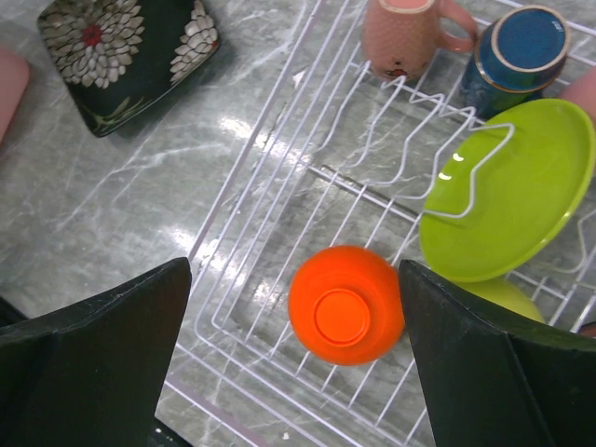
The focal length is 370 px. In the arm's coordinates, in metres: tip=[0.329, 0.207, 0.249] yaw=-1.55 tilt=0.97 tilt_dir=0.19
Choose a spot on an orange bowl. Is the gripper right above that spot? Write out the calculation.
Orange bowl: at (345, 303)
Where the gripper would land: (348, 257)
Offset right in the picture ≈ 0.000 m
Offset up in the picture ≈ -0.036 m
Picture right, in the arm's axes = (cos(yaw), sin(yaw)) = (cos(-1.55), sin(-1.55)) = (0.021, -1.000)
Picture up, in the arm's axes = (-sin(yaw), cos(yaw)) = (1.000, 0.021)
Move = offset right · picture right + offset up · picture up = 0.000 · (0.021, -1.000) + (-0.036) · (1.000, 0.021) = (-0.036, -0.001) m
Goal = tip + move = (0.329, 0.207) + (-0.036, -0.001) = (0.293, 0.206) m
Length of the move = √((-0.036)² + (-0.001)²) = 0.036 m
Lined up (within 0.02 m)? 0.036 ≥ 0.02, so no
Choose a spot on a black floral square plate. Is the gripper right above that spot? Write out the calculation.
Black floral square plate: at (121, 53)
Where the gripper would land: (348, 257)
Offset right in the picture ≈ -0.284 m
Offset up in the picture ≈ 0.248 m
Picture right, in the arm's axes = (cos(yaw), sin(yaw)) = (cos(-1.55), sin(-1.55)) = (0.021, -1.000)
Picture up, in the arm's axes = (-sin(yaw), cos(yaw)) = (1.000, 0.021)
Move = offset right · picture right + offset up · picture up = -0.284 · (0.021, -1.000) + 0.248 · (1.000, 0.021) = (0.242, 0.289) m
Goal = tip + move = (0.329, 0.207) + (0.242, 0.289) = (0.571, 0.496) m
Length of the move = √(0.242² + 0.289²) = 0.377 m
Lined up (within 0.02 m)? 0.377 ≥ 0.02, so no
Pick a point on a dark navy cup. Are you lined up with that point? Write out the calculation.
Dark navy cup: at (520, 53)
Where the gripper would land: (348, 257)
Offset right in the picture ≈ 0.130 m
Offset up in the picture ≈ 0.146 m
Picture right, in the arm's axes = (cos(yaw), sin(yaw)) = (cos(-1.55), sin(-1.55)) = (0.021, -1.000)
Picture up, in the arm's axes = (-sin(yaw), cos(yaw)) = (1.000, 0.021)
Move = offset right · picture right + offset up · picture up = 0.130 · (0.021, -1.000) + 0.146 · (1.000, 0.021) = (0.149, -0.127) m
Goal = tip + move = (0.329, 0.207) + (0.149, -0.127) = (0.478, 0.080) m
Length of the move = √(0.149² + (-0.127)²) = 0.196 m
Lined up (within 0.02 m)? 0.196 ≥ 0.02, so no
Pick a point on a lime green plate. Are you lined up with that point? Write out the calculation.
Lime green plate: at (533, 183)
Where the gripper would land: (348, 257)
Offset right in the picture ≈ 0.134 m
Offset up in the picture ≈ 0.053 m
Picture right, in the arm's axes = (cos(yaw), sin(yaw)) = (cos(-1.55), sin(-1.55)) = (0.021, -1.000)
Picture up, in the arm's axes = (-sin(yaw), cos(yaw)) = (1.000, 0.021)
Move = offset right · picture right + offset up · picture up = 0.134 · (0.021, -1.000) + 0.053 · (1.000, 0.021) = (0.056, -0.133) m
Goal = tip + move = (0.329, 0.207) + (0.056, -0.133) = (0.385, 0.074) m
Length of the move = √(0.056² + (-0.133)²) = 0.144 m
Lined up (within 0.02 m)? 0.144 ≥ 0.02, so no
